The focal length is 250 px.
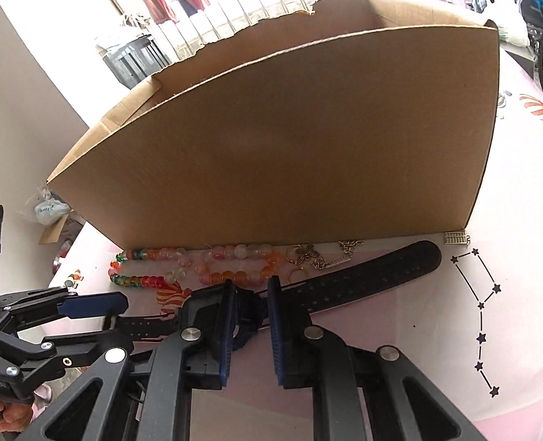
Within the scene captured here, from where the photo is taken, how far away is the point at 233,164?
0.316 ft

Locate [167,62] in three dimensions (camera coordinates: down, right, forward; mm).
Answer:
(-991, -616, 1225)

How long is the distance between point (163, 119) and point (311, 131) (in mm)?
53

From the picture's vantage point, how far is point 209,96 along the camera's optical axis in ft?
0.23

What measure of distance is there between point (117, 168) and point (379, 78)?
0.392ft

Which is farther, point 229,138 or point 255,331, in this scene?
point 255,331

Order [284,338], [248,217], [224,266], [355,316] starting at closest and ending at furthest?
[284,338] < [355,316] < [248,217] < [224,266]

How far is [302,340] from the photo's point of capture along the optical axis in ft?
0.23

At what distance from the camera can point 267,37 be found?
0.22 metres

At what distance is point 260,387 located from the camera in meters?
0.10

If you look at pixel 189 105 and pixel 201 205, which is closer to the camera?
pixel 189 105

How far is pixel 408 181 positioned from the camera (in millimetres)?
88

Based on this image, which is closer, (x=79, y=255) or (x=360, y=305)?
(x=360, y=305)

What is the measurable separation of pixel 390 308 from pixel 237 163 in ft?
0.31

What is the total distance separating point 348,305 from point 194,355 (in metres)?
0.08

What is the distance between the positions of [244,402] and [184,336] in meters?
0.06

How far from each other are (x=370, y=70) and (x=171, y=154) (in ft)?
0.27

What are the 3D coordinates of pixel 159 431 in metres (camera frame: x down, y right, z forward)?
(0.043, -0.021, 0.033)

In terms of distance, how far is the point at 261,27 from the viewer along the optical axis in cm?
21.2

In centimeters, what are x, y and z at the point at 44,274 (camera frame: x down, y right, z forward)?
(28.9, -124.0, 92.3)

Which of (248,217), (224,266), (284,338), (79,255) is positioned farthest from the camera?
(79,255)

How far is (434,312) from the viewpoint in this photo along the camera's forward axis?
90 millimetres

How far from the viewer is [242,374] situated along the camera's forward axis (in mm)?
109
